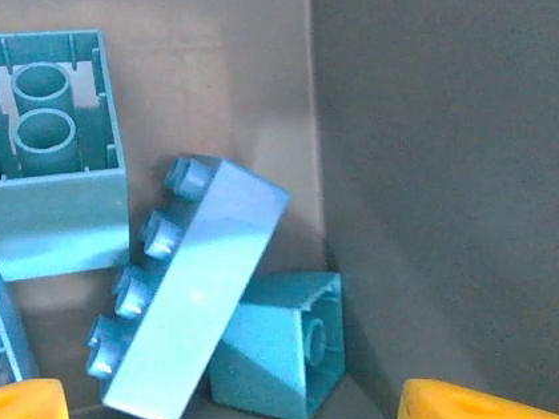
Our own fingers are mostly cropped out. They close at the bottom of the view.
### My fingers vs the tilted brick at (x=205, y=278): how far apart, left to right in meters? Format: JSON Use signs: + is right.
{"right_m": -0.006}

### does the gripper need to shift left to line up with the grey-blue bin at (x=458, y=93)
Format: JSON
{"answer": false}

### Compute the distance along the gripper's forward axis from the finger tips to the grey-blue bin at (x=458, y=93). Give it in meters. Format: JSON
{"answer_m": 0.028}

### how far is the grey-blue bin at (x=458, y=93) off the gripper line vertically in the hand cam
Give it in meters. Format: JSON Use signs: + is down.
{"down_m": -0.050}

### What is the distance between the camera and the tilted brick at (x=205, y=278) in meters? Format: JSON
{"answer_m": 0.121}

